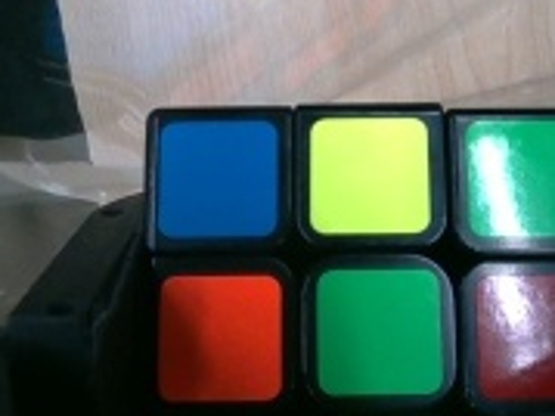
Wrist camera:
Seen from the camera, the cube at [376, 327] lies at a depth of 3.2 in.
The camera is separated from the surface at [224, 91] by 8.1 in.
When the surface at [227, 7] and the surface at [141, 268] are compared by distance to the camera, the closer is the surface at [141, 268].
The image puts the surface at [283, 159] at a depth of 3.4 in.
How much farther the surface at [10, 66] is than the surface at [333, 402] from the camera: 8.6 in.
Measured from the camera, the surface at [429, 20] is 7.5 in away.
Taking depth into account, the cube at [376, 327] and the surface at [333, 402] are 0.4 in apart.
